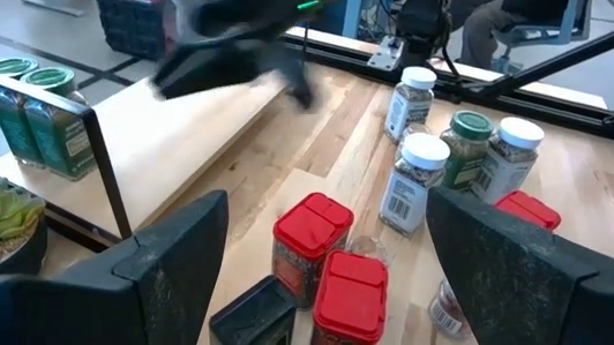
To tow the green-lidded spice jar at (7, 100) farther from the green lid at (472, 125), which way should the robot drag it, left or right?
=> Left
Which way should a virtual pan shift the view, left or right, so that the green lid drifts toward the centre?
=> Right
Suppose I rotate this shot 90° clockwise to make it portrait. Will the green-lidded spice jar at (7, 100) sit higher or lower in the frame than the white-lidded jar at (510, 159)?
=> Higher
